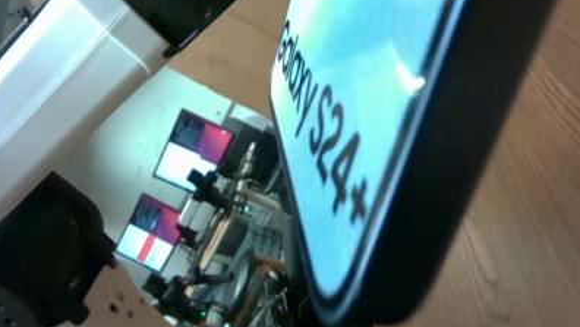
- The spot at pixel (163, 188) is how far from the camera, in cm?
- 374.0 cm.
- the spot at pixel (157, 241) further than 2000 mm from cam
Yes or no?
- Yes.
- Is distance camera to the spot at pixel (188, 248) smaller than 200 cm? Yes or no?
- No.
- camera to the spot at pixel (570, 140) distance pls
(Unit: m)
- 0.413 m.
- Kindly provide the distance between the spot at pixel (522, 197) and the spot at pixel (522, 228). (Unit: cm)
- 3.4 cm.
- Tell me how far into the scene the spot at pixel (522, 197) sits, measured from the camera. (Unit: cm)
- 44.6 cm.
